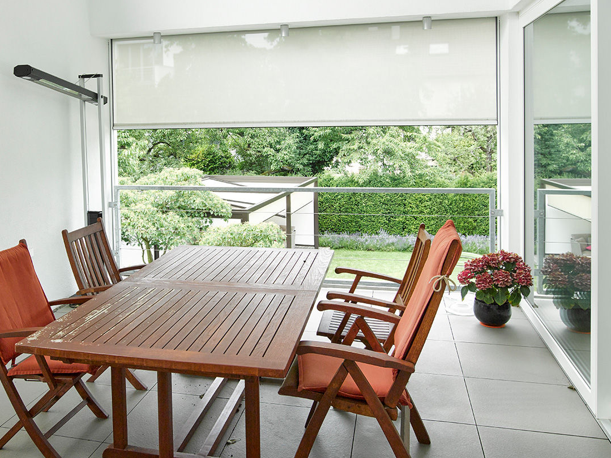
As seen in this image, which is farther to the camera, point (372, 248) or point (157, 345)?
point (372, 248)

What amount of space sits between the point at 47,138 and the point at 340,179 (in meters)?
8.89

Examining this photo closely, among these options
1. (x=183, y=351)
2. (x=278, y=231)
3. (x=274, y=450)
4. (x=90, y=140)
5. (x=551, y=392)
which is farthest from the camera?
(x=278, y=231)

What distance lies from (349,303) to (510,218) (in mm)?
2320

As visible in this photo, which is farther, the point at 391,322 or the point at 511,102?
the point at 511,102

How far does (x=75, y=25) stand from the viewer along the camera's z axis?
5978 millimetres

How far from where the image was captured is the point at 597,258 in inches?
136

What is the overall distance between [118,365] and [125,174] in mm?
12247

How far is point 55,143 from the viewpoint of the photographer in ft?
18.5

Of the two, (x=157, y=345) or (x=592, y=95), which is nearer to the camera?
(x=157, y=345)

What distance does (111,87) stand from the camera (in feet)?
22.1

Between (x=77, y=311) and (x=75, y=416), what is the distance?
0.72m

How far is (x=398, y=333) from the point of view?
3.03 metres

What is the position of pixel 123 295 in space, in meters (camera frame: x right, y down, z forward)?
(-0.91, 0.33, 3.28)

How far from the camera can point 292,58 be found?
6493 mm

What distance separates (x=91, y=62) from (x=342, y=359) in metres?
4.69

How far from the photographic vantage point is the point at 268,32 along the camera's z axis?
21.3 feet

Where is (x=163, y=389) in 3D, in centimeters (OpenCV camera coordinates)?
(-55, 62, 257)

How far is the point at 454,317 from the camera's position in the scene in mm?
5521

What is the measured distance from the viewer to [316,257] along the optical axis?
4.43m

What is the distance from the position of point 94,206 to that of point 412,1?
3.48 meters

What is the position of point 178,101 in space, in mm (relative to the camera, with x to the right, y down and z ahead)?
(-1258, -1267, 6647)

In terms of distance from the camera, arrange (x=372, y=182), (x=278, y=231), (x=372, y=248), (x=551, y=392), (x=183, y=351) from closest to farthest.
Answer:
(x=183, y=351) → (x=551, y=392) → (x=278, y=231) → (x=372, y=248) → (x=372, y=182)
